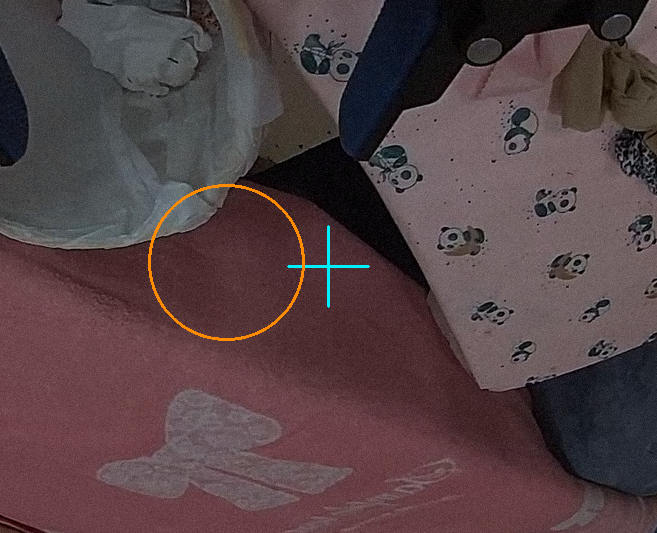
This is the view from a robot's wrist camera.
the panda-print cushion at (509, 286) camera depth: 38 cm
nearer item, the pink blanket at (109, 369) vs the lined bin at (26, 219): the lined bin
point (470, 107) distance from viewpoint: 28 cm
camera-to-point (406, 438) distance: 47 cm
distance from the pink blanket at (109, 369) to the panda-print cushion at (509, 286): 33 cm
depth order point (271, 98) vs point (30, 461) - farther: point (30, 461)
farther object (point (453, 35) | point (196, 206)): point (196, 206)
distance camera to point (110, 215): 33 cm
